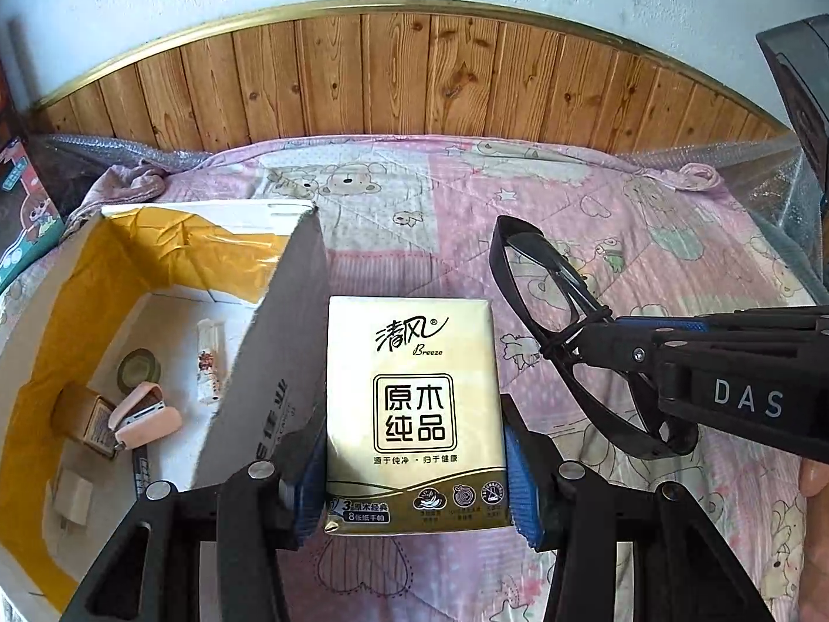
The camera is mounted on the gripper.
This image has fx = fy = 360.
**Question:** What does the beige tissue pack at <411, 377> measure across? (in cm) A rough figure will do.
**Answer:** Approx. 5 cm.

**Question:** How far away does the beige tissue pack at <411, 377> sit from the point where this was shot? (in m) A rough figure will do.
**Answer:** Approx. 0.10 m.

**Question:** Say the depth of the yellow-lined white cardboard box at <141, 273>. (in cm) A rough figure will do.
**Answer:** Approx. 28 cm.

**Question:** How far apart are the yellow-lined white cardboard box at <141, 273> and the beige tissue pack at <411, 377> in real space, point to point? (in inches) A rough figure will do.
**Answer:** Approx. 13 in.

